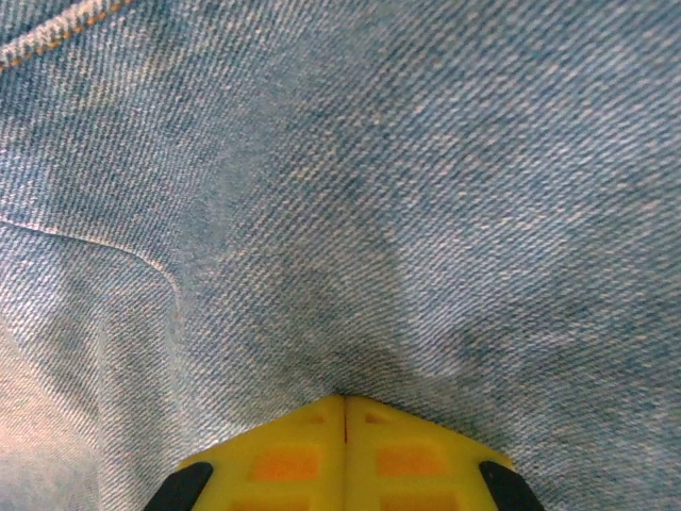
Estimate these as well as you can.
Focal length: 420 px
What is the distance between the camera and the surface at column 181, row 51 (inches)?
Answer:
2.8 inches or so.
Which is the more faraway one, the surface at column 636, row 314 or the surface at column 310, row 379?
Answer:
The surface at column 310, row 379, I'd say.
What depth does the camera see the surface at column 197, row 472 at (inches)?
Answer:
Approximately 2.4 inches.
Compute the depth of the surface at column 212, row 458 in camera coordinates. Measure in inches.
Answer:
Its depth is about 2.6 inches.
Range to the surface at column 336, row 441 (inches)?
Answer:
2.8 inches from the camera.
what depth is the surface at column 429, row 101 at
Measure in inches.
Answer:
The surface at column 429, row 101 sits about 2.4 inches away.
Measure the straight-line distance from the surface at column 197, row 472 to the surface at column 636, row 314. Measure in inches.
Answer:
The distance is about 2.7 inches.
